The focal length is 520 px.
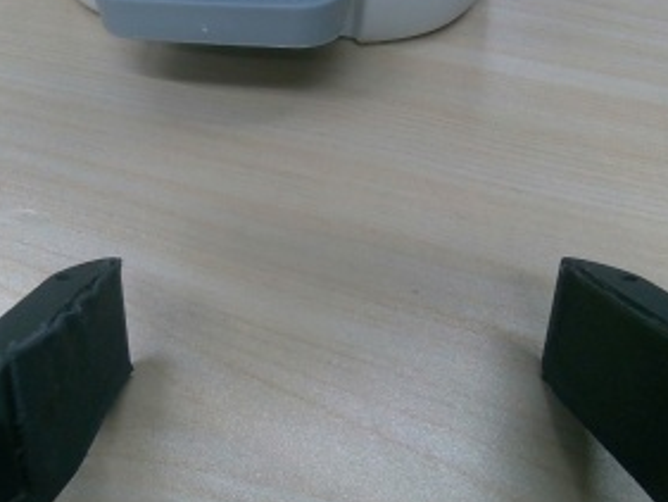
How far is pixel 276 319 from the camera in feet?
0.360

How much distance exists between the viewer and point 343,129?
146 millimetres

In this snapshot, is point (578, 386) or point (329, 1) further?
point (329, 1)

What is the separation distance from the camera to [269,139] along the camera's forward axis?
0.466 ft

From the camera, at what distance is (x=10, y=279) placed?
0.110 meters

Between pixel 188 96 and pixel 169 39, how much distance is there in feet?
0.076

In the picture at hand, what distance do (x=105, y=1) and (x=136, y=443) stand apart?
10.5 centimetres

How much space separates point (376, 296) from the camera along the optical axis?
11.5 centimetres

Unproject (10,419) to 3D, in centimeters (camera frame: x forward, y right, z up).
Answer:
(5.6, -3.7, -1.9)

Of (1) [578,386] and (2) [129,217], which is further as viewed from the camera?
(2) [129,217]

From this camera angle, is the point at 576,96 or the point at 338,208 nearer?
the point at 338,208

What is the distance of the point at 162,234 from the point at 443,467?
78 mm

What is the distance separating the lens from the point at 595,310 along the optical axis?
8.0 centimetres

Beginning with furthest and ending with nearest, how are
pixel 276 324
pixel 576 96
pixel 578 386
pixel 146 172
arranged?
pixel 576 96
pixel 146 172
pixel 276 324
pixel 578 386

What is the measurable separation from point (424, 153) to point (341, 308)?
5.4 centimetres

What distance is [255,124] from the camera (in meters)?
0.145

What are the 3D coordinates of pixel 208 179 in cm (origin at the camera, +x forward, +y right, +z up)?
(13.2, -3.3, 1.9)

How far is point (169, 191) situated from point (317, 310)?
50mm

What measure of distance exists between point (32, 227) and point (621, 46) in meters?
0.189

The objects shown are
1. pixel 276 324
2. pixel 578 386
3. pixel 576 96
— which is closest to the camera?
pixel 578 386

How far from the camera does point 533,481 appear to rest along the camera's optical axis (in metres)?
0.095

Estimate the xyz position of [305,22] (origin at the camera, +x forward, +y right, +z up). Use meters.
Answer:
(0.124, -0.007, 0.055)

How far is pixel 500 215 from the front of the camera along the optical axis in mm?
132
